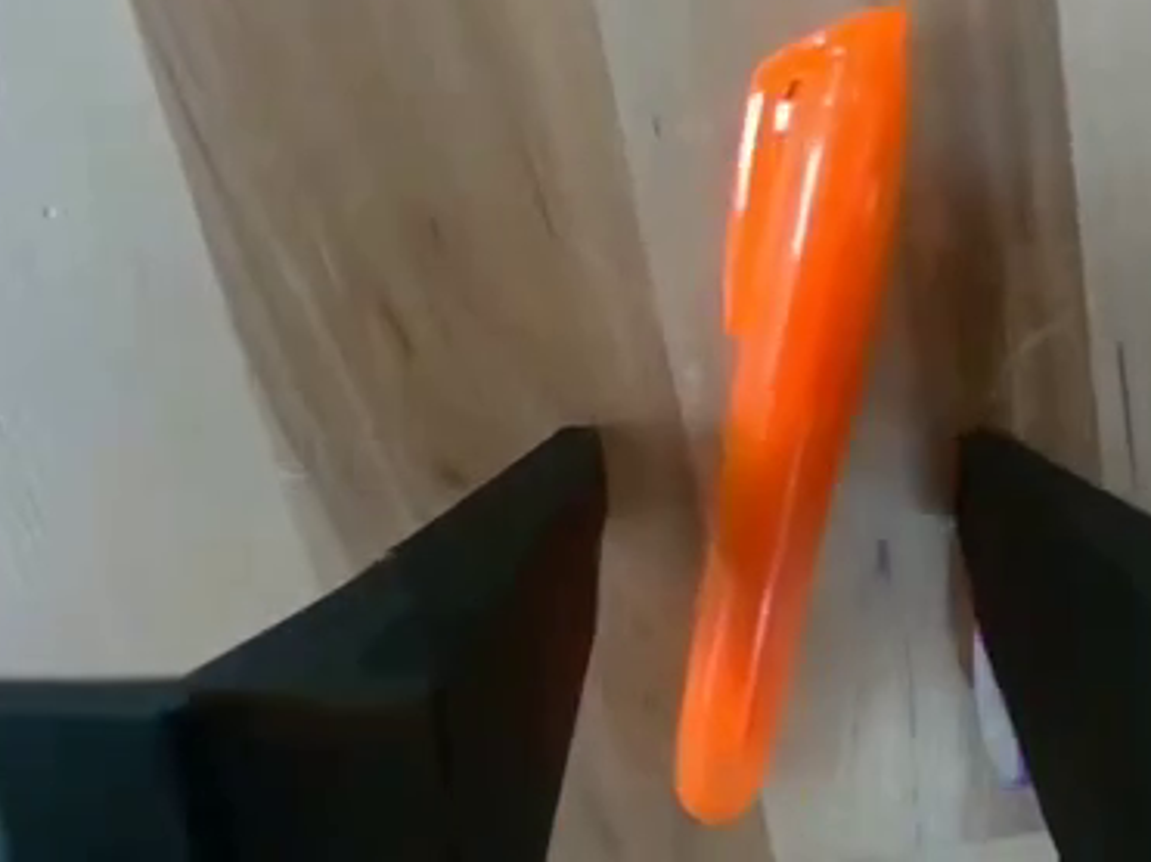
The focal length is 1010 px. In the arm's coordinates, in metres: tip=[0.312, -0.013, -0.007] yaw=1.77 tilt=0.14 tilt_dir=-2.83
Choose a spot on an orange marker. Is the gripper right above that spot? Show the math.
Orange marker: at (789, 417)
Going straight down, the gripper lands at: (800, 491)
Error right in the picture ~ -0.002 m
Error up in the picture ~ 0.014 m
Picture right, in the arm's axes = (cos(yaw), sin(yaw)) = (cos(1.77), sin(1.77)) = (-0.198, 0.980)
Picture up, in the arm's axes = (-sin(yaw), cos(yaw)) = (-0.980, -0.198)
Move = error right * picture right + error up * picture up = -0.002 * (-0.198, 0.980) + 0.014 * (-0.980, -0.198) = (-0.013, -0.005) m
Goal = tip + move = (0.312, -0.013) + (-0.013, -0.005) = (0.299, -0.018) m
Length of the move = sqrt((-0.013)**2 + (-0.005)**2) = 0.014 m
Lined up (within 0.02 m)? 0.014 < 0.02, so yes
